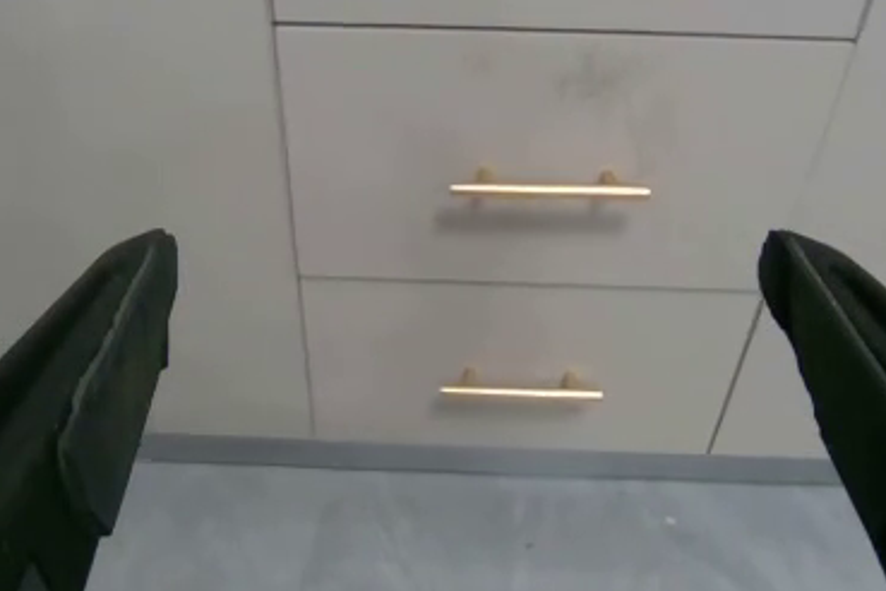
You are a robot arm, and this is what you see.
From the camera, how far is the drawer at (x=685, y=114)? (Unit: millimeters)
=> 546 millimeters
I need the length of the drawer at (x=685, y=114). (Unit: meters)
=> 0.375 meters
